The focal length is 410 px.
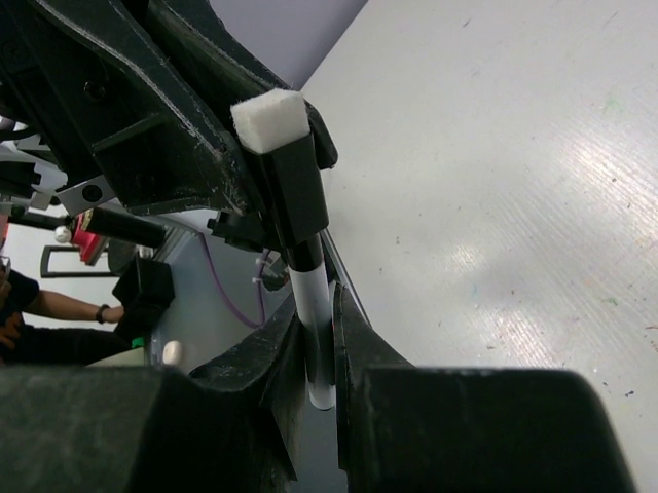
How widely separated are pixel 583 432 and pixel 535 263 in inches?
14.65

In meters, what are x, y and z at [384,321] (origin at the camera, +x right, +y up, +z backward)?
(0.055, -0.091, -0.472)

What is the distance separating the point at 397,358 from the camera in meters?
0.081

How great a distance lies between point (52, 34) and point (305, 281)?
0.103 m

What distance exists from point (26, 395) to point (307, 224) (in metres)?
0.058

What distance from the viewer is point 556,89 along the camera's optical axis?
1.290ft

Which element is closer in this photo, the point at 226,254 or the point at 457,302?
the point at 457,302

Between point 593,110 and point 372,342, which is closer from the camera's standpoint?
point 372,342

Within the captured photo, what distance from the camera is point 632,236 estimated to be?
319 millimetres

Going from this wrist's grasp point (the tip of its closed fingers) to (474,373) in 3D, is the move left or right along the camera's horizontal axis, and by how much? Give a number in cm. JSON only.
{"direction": "right", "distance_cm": 1.7}

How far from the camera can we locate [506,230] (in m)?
0.394

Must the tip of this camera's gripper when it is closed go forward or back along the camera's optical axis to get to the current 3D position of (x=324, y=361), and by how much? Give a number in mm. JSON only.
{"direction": "back", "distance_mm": 70}

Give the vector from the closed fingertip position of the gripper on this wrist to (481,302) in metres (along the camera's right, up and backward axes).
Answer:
(0.147, -0.038, -0.245)

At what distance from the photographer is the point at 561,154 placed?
0.374m

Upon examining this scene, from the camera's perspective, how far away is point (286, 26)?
0.667 m

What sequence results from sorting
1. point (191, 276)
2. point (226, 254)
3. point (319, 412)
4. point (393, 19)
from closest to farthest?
point (319, 412) < point (393, 19) < point (226, 254) < point (191, 276)

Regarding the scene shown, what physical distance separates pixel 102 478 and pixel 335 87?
2.240 feet

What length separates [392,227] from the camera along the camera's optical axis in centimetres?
49.8

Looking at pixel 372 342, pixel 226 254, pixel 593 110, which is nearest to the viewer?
pixel 372 342

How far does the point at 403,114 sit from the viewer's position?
1.745 ft

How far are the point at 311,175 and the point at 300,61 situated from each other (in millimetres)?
713

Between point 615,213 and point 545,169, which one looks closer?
point 615,213

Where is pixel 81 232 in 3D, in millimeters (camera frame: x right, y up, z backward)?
(-830, 38, -1302)

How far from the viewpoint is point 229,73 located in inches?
3.45

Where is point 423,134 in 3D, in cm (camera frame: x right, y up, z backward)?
(10.6, 13.7, -50.0)

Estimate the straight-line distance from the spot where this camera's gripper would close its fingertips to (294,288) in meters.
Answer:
0.049

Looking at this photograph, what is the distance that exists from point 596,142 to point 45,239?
2.189 m
